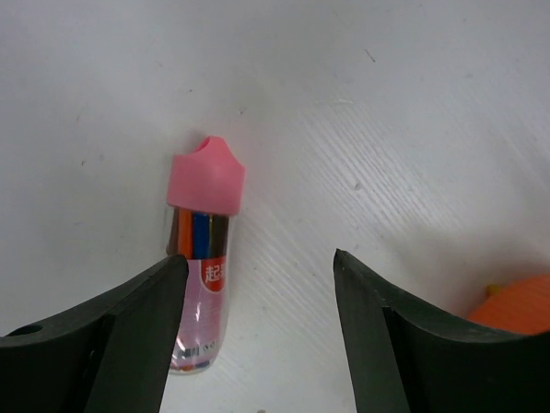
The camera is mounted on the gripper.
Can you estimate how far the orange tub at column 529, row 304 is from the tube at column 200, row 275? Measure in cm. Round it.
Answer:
19
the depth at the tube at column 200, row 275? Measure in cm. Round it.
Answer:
19
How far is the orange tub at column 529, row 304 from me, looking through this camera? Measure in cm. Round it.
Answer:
21
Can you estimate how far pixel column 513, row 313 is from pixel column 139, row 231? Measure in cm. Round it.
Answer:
23
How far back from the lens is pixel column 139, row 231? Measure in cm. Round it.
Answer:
23
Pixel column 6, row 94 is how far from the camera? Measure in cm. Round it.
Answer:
21
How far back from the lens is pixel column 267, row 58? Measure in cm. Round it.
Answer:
22
